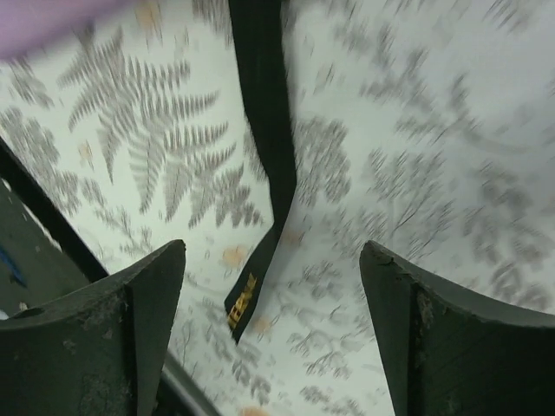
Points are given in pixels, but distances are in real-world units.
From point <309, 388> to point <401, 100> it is 21.9 centimetres.
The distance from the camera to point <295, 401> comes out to 27.3 centimetres.
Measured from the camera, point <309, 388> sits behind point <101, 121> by 4.5 centimetres.
